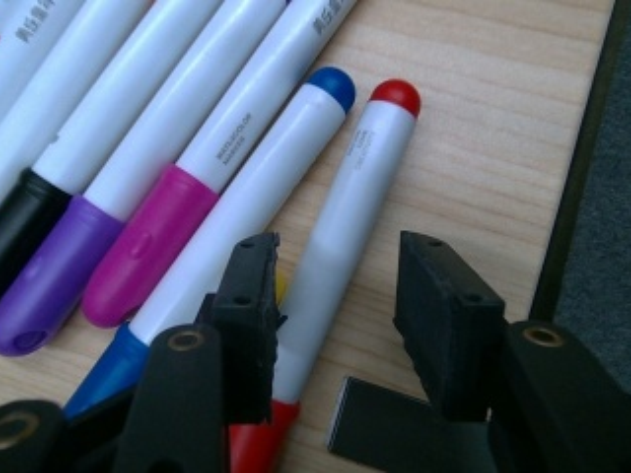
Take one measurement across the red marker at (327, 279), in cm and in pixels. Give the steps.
True span: about 1.4 cm
Endpoints: (298, 267), (345, 287)
Apparent span = sqrt((345 - 298)^2 + (287 - 267)^2) = 51 px
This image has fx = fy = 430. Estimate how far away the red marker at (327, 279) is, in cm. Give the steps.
Depth = focal length * true span / apparent span = 430 * 1.4 / 51 = 11.8 cm
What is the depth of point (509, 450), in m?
0.07
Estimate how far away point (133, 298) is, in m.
0.11
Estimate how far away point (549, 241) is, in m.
0.12
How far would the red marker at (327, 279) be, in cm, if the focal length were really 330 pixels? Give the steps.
Depth = focal length * true span / apparent span = 330 * 1.4 / 51 = 9.1 cm
